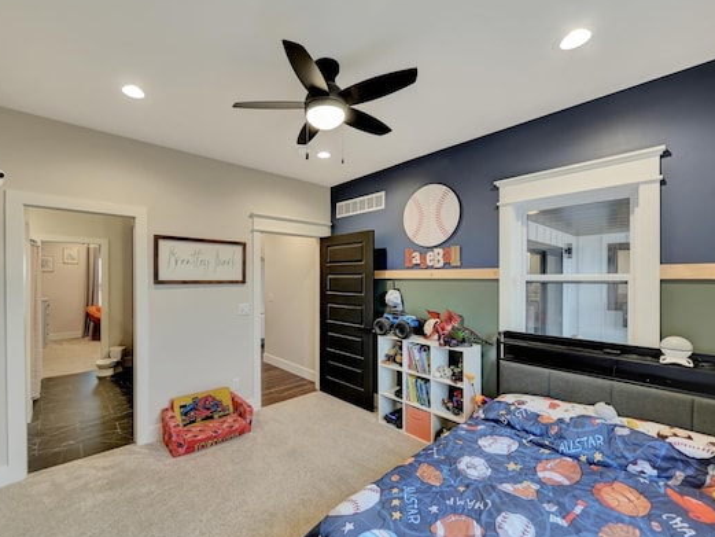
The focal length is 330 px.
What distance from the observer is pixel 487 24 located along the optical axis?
5.44ft

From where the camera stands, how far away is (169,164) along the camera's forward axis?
2.89 meters

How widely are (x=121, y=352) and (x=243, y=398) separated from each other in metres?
2.62

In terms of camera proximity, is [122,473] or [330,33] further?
[122,473]

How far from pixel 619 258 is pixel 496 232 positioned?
2.69ft

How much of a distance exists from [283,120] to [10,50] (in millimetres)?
1541

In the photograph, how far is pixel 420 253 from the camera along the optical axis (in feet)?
11.1

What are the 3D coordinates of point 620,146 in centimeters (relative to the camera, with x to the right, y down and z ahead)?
(170, -79, 231)

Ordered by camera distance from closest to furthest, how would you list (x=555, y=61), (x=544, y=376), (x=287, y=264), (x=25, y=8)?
1. (x=25, y=8)
2. (x=555, y=61)
3. (x=544, y=376)
4. (x=287, y=264)

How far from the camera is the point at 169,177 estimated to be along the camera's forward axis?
2886 millimetres

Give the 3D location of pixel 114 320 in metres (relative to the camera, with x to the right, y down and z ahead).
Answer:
(-3.69, 0.79, 4.58)

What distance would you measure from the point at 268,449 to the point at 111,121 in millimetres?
2895

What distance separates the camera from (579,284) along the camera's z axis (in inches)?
104

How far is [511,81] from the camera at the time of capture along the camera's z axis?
214 cm

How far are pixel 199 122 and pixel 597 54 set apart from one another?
8.48 feet

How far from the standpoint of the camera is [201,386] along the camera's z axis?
9.88ft

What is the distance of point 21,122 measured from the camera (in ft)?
7.16

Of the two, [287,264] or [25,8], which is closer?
[25,8]

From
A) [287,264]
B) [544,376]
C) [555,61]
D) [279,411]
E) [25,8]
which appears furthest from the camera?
[287,264]

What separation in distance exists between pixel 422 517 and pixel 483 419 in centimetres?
110

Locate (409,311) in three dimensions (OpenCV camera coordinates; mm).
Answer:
(520, 457, 3482)

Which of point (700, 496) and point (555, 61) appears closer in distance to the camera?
point (700, 496)

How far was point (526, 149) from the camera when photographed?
2.71 m
